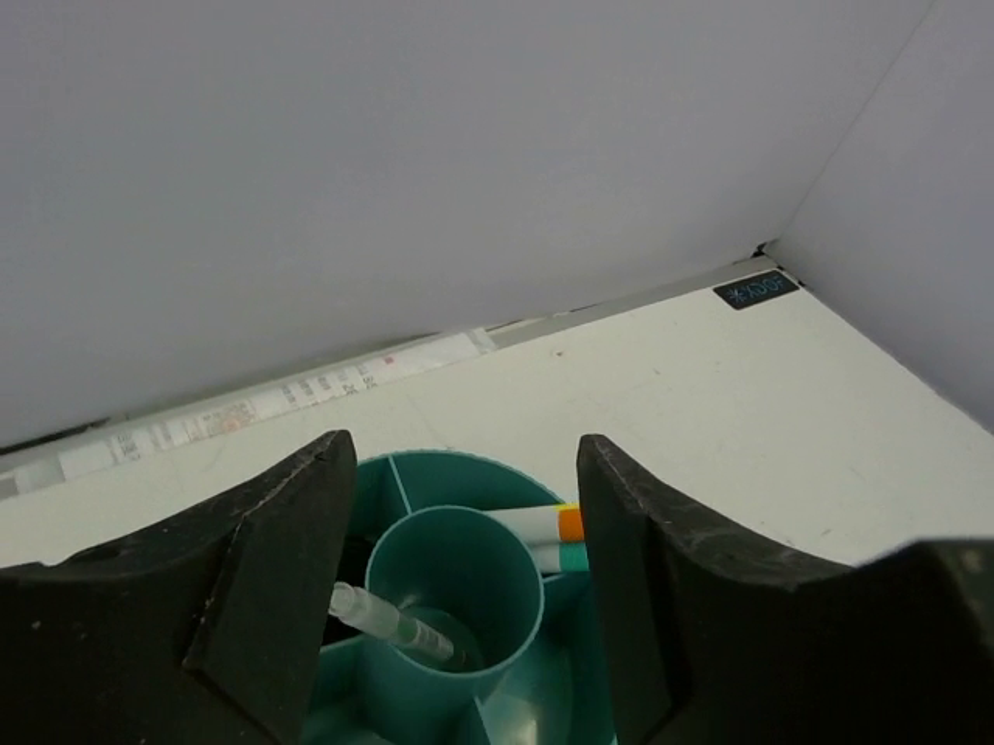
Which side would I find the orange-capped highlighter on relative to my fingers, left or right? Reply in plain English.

The orange-capped highlighter? right.

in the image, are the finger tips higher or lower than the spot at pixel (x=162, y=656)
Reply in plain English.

In the image, the finger tips appear higher than the spot at pixel (x=162, y=656).

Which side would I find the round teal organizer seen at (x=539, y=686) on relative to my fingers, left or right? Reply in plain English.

The round teal organizer? right.

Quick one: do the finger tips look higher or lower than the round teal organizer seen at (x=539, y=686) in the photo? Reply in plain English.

The finger tips are higher in the photo.

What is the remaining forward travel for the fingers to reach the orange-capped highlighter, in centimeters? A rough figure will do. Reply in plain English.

The orange-capped highlighter: 3 cm.

